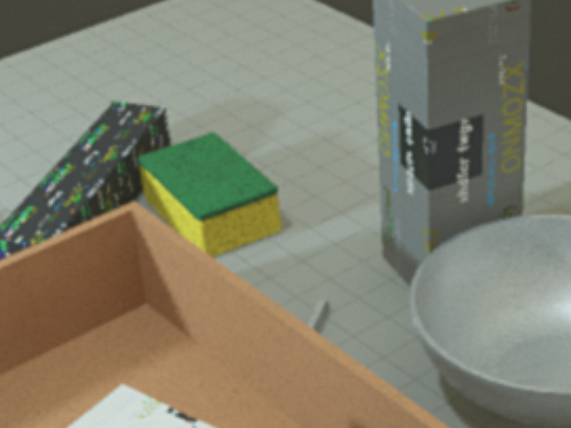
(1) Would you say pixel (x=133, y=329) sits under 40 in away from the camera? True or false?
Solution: True.
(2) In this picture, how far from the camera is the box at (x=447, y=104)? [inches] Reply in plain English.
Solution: 30.9 in, roughly.
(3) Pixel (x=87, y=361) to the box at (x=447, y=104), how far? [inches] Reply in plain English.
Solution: That's roughly 10.6 in.
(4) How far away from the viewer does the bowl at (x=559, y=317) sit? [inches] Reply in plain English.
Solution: Maybe 32.8 in.
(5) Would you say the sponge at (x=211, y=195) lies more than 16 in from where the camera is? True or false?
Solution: True.
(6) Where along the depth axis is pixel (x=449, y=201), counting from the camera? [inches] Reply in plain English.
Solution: 32.4 in, roughly.
